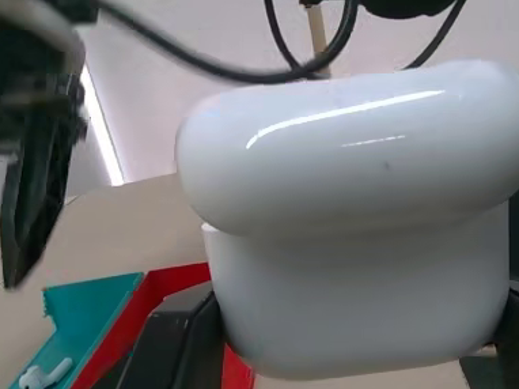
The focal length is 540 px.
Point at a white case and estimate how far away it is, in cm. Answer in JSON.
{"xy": [362, 215], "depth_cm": 7.3}
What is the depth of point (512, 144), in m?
0.07
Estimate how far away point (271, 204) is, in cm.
7.0
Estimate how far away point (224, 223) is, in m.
0.07
